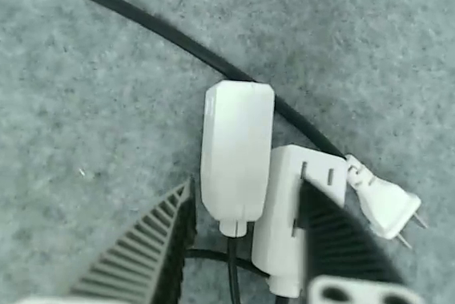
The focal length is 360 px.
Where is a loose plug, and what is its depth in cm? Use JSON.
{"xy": [383, 204], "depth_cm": 16.3}
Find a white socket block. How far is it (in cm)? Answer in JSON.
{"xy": [235, 143], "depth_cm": 12.8}
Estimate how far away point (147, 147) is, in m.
0.15
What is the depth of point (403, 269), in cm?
18.0
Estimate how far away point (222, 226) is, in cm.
13.4
